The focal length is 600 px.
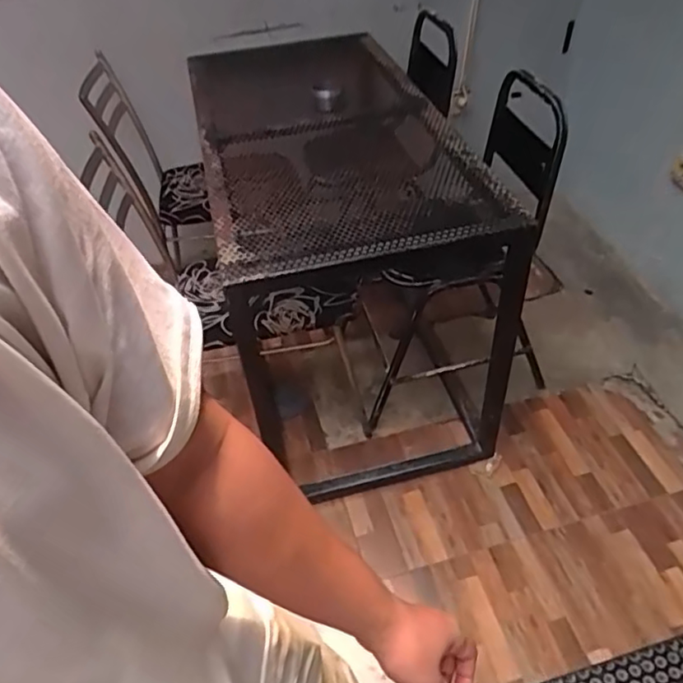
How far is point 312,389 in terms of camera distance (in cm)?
183.7

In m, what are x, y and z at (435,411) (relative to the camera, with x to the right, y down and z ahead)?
(0.263, 0.194, 1.671)

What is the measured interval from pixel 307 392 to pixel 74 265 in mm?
1537

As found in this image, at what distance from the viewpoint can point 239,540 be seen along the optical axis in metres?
0.41

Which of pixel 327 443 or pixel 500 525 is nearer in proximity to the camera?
pixel 500 525

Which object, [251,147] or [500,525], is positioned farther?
[251,147]

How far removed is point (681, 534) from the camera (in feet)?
4.66

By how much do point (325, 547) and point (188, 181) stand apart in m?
1.61

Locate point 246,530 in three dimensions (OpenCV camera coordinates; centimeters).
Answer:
(-6.5, 12.9, 41.1)

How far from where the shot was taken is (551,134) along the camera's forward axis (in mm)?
1323

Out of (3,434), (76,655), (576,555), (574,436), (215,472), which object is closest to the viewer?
(3,434)

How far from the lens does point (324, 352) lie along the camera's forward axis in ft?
5.95

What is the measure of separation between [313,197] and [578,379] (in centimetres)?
102.0

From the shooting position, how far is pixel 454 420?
1688mm

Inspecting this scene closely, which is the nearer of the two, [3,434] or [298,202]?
[3,434]

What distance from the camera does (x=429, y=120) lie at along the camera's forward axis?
1.53m

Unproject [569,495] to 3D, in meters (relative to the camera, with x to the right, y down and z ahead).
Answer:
(0.574, 0.389, 1.512)

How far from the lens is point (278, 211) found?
167.6 cm

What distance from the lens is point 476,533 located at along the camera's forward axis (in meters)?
1.44

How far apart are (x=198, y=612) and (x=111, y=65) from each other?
1804mm

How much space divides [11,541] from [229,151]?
1.63 m

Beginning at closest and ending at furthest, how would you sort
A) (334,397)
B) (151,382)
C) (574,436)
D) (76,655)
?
(76,655)
(151,382)
(574,436)
(334,397)

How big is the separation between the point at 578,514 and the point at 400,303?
75.5 centimetres
